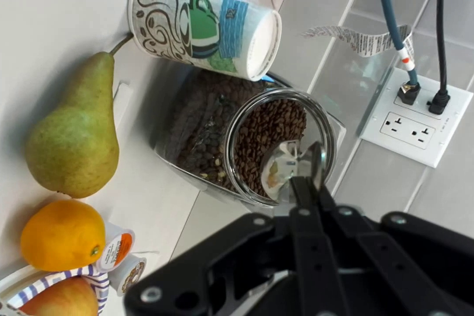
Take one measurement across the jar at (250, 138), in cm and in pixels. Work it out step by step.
Actual span: about 13.6 cm
Endpoints: (228, 197), (274, 77)
Span in pixels = sqrt((274 - 228)^2 + (197 - 77)^2) = 129 px
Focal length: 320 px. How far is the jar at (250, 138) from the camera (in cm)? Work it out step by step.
Distance = focal length * actual span / span in pixels = 320 * 13.6 / 129 = 33.7 cm
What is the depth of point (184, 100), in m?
0.343
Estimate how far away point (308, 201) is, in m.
0.140
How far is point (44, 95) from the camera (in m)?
0.240
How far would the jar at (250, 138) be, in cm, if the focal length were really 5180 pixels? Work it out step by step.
Distance = focal length * actual span / span in pixels = 5180 * 13.6 / 129 = 546.1 cm
